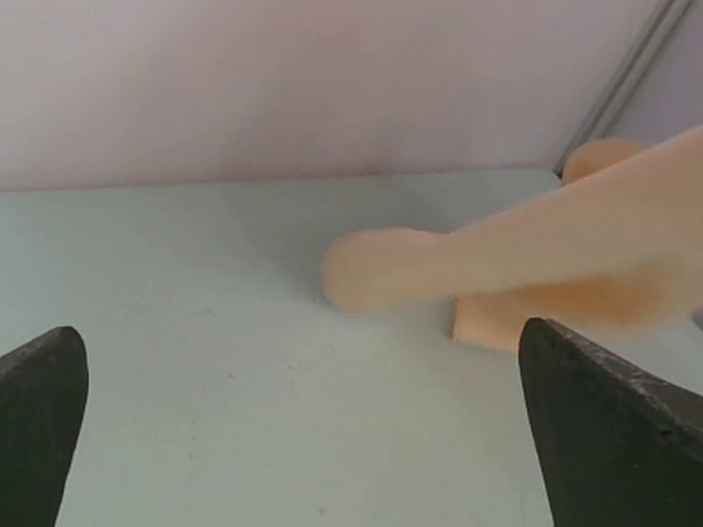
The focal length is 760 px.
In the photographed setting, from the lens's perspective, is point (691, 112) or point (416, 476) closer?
point (416, 476)

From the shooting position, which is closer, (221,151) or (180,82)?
(180,82)

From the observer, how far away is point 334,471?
604 mm

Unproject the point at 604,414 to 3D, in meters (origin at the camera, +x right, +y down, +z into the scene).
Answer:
(0.035, 0.021, 0.109)

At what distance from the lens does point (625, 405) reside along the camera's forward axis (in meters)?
0.10

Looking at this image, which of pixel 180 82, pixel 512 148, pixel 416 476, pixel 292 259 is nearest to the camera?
pixel 416 476

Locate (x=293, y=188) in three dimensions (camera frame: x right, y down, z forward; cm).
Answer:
(-6.6, -8.3, 84.9)

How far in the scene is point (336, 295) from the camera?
72.5 centimetres

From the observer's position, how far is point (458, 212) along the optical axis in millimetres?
928

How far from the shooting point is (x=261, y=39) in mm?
720

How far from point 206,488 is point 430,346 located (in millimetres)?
272

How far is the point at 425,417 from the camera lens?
675 mm

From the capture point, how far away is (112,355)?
61.0cm

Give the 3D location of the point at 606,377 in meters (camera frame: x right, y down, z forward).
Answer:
(0.037, 0.016, 0.113)

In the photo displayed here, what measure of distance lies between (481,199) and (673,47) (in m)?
0.30

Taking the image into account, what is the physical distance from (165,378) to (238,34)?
1.065ft

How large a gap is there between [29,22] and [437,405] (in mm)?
478

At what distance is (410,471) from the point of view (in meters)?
0.63

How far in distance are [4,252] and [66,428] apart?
569mm

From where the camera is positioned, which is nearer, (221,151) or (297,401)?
(297,401)

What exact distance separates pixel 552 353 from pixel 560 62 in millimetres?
878

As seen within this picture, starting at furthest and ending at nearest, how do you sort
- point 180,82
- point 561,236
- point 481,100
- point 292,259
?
point 481,100
point 292,259
point 180,82
point 561,236

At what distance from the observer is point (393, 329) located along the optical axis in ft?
2.44
